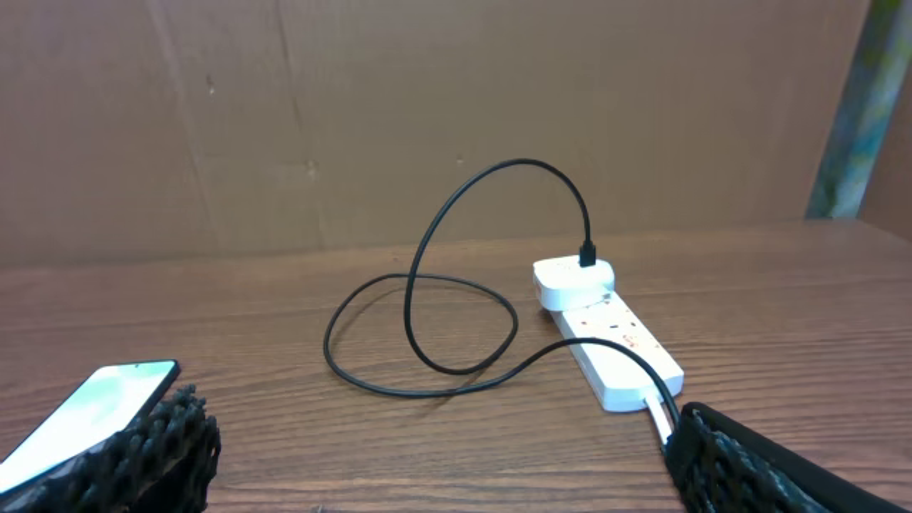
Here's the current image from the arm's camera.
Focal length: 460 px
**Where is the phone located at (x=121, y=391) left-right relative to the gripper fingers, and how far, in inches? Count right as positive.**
-11

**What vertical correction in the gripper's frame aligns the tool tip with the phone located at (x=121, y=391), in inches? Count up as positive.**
-8

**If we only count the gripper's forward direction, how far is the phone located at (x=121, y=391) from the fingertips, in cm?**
23

